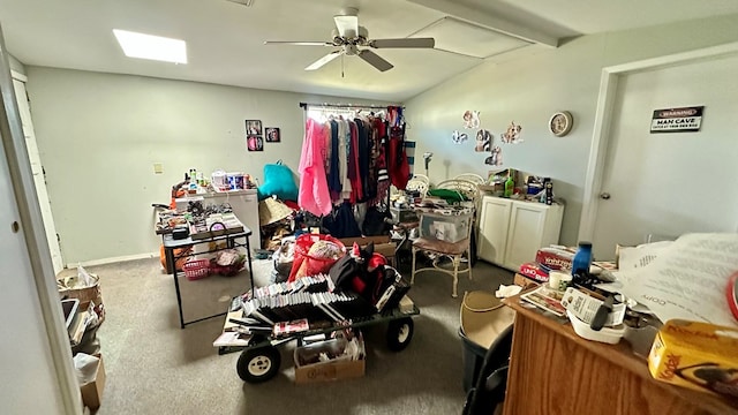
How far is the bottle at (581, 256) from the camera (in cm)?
95.2
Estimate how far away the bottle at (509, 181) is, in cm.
326.0
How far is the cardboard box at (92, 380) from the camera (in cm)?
149.6
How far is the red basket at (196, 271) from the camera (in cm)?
303.1
